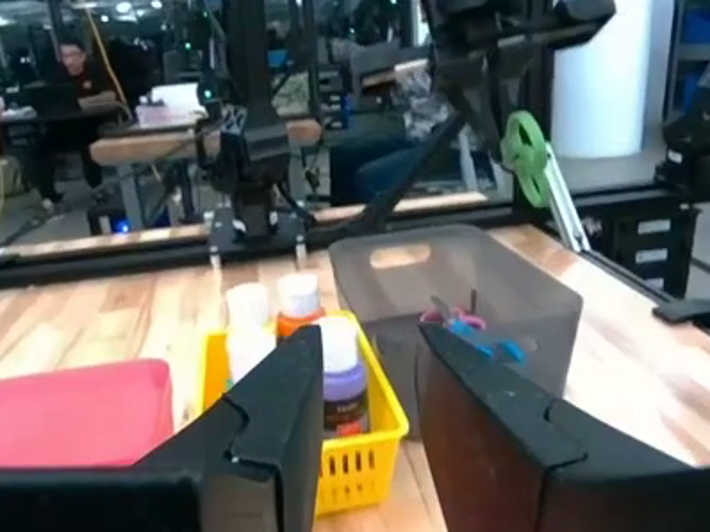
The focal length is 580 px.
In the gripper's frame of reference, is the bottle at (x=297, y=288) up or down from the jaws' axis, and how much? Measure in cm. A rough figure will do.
10 down
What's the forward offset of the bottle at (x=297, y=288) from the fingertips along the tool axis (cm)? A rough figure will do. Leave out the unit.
25
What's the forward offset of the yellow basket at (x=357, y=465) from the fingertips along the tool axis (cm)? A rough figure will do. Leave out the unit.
15
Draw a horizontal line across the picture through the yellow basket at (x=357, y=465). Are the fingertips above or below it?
above
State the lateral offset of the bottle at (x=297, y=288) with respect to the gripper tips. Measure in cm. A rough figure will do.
3 left
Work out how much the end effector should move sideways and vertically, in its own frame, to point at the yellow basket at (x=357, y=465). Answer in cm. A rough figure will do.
1 right and 16 down
